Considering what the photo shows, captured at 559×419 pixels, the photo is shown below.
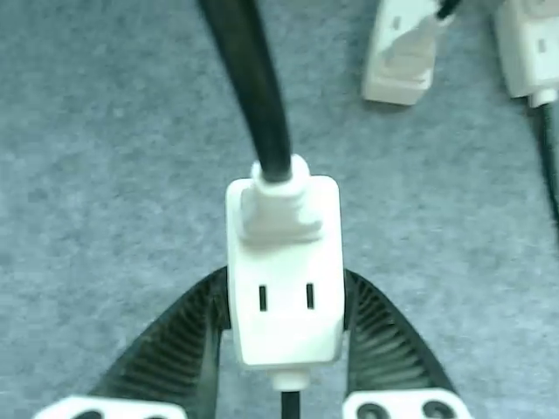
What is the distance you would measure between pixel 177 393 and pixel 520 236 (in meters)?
0.178

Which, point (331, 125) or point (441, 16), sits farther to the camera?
point (331, 125)

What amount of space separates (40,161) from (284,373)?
6.44 inches

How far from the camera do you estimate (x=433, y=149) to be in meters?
0.199

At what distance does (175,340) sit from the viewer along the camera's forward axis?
0.295ft

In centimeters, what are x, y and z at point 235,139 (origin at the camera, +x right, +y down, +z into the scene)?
(-2.8, -3.6, 19.8)

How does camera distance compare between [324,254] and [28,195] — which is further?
[28,195]

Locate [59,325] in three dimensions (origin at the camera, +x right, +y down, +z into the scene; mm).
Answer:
(-107, 54, 184)

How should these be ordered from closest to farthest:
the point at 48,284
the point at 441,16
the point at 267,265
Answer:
the point at 267,265 → the point at 441,16 → the point at 48,284

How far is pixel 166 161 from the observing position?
19.6 cm

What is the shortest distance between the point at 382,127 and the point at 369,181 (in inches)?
1.14

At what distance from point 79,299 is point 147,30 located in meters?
0.139

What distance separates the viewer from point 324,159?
0.197 meters

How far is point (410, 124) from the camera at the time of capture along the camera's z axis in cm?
20.0

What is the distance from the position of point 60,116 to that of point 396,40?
16.6 centimetres

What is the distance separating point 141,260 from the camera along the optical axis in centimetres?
18.8

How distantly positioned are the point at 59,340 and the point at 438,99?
218 mm

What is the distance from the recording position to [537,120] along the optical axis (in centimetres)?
20.2

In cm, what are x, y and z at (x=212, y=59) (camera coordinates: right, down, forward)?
(-4.0, -7.7, 20.4)

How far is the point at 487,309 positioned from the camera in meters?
0.188

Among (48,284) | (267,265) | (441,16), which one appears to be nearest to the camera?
(267,265)

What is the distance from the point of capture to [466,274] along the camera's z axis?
0.190 m

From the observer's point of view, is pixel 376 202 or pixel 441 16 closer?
pixel 441 16
